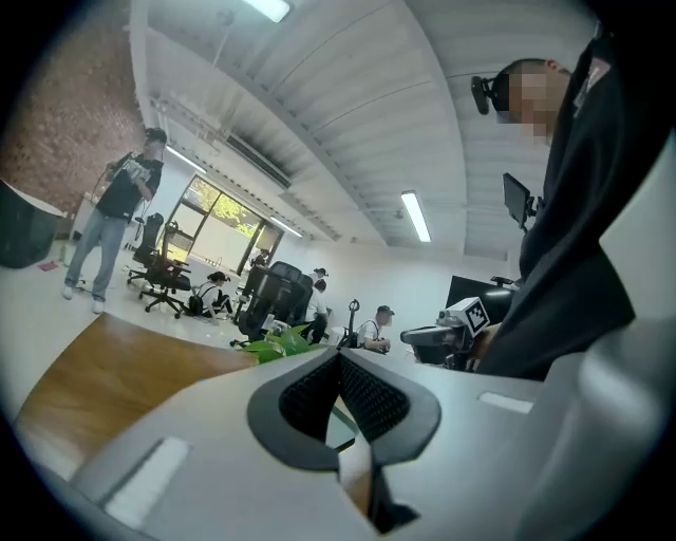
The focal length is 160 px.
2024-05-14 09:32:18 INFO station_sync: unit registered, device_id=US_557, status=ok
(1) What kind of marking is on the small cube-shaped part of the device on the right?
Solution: It has a black-and-white square marker pattern.
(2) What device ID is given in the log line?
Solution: US_557
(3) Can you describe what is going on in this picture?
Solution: A fisheye view from just behind a gripper shows a bright office-like room with several people standing, sitting or crouching, some black office chairs, a green plant, and a person in dark clothing close by on the right holding a device.
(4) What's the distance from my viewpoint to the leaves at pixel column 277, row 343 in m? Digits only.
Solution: 0.30
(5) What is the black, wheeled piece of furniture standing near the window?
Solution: It is an office chair.
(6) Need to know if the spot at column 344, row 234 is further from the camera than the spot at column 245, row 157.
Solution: yes
